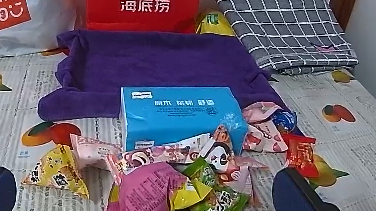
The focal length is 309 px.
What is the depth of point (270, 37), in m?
0.622
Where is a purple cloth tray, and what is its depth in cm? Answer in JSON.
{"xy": [156, 65], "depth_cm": 56.7}
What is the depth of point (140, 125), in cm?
35.4
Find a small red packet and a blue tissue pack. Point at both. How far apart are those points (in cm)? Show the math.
Small red packet: at (301, 157), depth ≈ 37.2 cm
Blue tissue pack: at (181, 117), depth ≈ 36.7 cm
Gap in the image plane ≈ 18.0 cm
Depth gap = 37.2 − 36.7 = 0.5 cm
Straight-line distance = √(gap in the image plane² + depth gap²) = √(18.0² + 0.5²) = 18.0 cm
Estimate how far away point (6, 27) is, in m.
0.516
